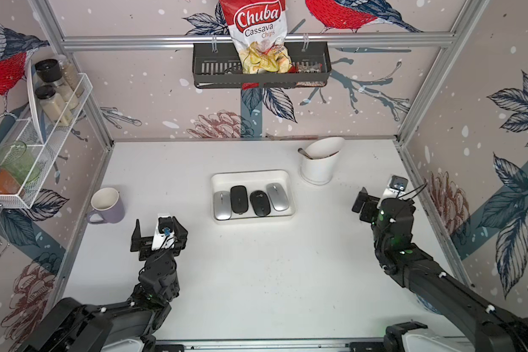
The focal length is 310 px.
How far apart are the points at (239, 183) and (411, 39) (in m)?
0.707
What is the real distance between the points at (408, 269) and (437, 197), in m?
0.598
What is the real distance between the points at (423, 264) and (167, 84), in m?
0.915
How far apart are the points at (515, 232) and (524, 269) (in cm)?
8.8
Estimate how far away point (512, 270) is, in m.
0.781
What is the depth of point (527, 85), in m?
0.725
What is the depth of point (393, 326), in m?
0.678
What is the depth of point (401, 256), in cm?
63.1
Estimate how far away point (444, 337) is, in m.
0.591
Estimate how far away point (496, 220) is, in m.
0.827
